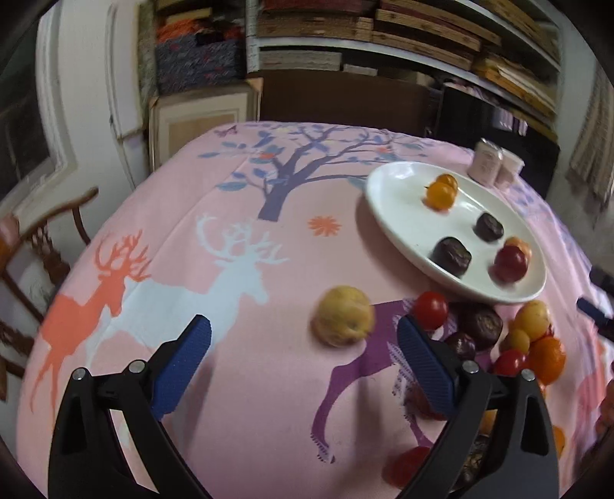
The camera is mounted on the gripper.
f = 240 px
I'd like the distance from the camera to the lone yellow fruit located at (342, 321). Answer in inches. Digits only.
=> 5.5
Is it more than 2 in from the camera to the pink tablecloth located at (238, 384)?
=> yes
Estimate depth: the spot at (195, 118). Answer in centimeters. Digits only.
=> 97.2
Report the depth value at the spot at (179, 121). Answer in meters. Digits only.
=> 0.975
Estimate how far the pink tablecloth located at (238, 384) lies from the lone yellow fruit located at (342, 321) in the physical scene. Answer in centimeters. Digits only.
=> 7.9
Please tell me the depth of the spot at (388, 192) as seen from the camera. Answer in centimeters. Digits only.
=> 27.5
